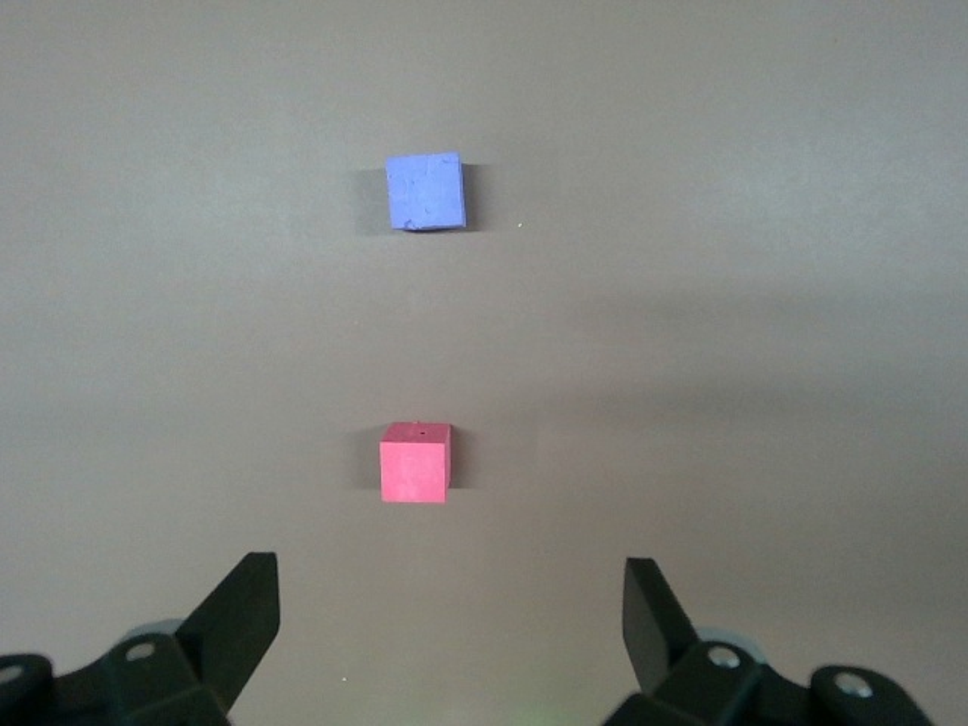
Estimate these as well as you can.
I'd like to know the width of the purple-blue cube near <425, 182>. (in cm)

about 6.1 centimeters

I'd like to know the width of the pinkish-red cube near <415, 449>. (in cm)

about 6.3 centimeters

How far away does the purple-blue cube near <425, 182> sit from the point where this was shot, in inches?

about 19.3 inches

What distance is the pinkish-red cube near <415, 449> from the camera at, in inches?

about 21.2 inches

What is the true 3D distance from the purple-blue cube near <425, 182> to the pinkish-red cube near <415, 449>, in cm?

about 23.6 centimeters

